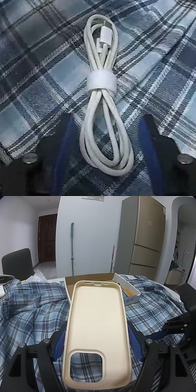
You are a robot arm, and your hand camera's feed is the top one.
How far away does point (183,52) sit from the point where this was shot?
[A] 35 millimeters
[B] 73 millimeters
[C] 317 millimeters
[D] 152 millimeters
D
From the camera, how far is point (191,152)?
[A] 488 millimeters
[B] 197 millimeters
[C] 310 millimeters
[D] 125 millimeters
D
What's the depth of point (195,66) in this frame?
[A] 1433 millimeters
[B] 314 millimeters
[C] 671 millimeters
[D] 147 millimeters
D
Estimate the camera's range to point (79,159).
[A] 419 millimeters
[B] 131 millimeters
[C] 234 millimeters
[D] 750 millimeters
B
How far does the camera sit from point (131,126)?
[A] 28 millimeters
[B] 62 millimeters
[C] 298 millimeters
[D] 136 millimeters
D
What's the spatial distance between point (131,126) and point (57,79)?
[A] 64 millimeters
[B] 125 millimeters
A
